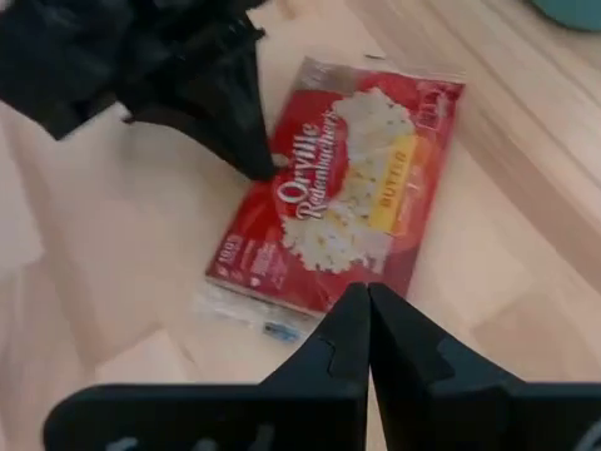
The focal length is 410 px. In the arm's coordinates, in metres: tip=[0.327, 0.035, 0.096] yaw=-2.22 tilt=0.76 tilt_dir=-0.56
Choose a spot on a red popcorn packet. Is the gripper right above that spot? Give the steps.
Red popcorn packet: pixel (326, 232)
Spot straight below the gripper: (371, 344)
Gap right in the picture ≈ -0.024 m
Gap up in the picture ≈ 0.061 m
Picture right, in the arm's axes = (cos(yaw), sin(yaw)) = (cos(-2.22), sin(-2.22)) = (-0.605, -0.797)
Picture up, in the arm's axes = (-sin(yaw), cos(yaw)) = (0.797, -0.605)
Move = gap right × picture right + gap up × picture up = -0.024 × (-0.605, -0.797) + 0.061 × (0.797, -0.605) = (0.063, -0.018) m
Target = tip + move = (0.327, 0.035) + (0.063, -0.018) = (0.390, 0.017) m
Distance to move = √(0.063² + (-0.018)²) = 0.066 m
Lined up (within 0.02 m)? 0.066 ≥ 0.02, so no
